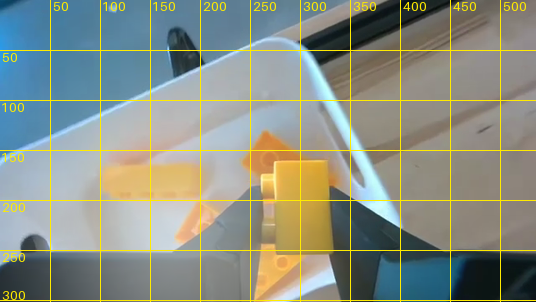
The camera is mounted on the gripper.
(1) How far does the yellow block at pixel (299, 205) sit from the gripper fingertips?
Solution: 20 millimetres
